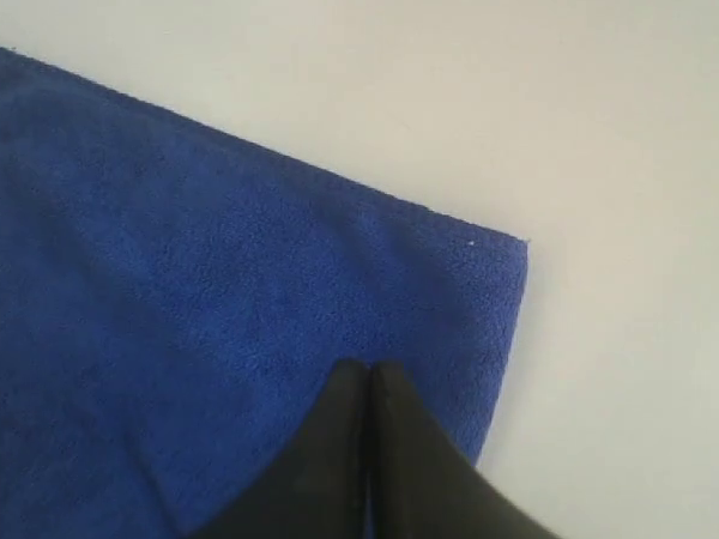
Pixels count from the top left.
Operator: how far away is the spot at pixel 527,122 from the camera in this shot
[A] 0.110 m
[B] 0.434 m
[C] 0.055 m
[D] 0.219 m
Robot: [D] 0.219 m
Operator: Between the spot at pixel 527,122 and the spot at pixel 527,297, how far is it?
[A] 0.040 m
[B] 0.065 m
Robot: [B] 0.065 m
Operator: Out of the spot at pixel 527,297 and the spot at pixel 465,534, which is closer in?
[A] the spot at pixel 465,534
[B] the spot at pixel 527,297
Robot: [A] the spot at pixel 465,534
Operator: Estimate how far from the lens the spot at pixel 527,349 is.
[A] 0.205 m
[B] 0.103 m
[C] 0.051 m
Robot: [A] 0.205 m
